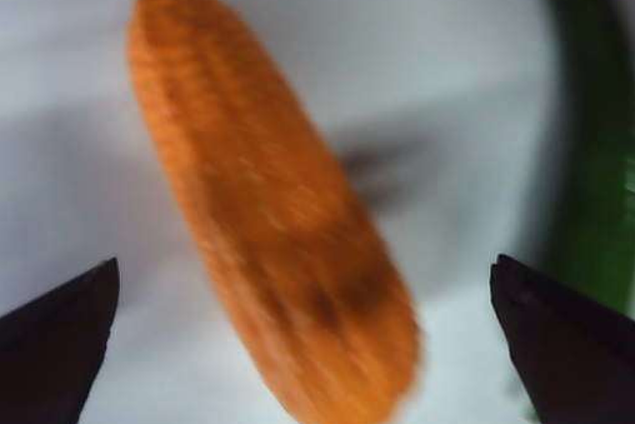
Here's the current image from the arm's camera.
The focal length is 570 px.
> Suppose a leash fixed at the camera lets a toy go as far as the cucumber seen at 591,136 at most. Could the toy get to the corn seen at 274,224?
yes
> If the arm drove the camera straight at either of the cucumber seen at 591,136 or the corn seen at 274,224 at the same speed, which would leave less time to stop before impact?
the corn
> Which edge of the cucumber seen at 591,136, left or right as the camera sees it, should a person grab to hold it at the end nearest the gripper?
left
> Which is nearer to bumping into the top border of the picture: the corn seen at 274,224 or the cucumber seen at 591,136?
the cucumber
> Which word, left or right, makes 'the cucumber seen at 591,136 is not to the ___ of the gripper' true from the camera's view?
left
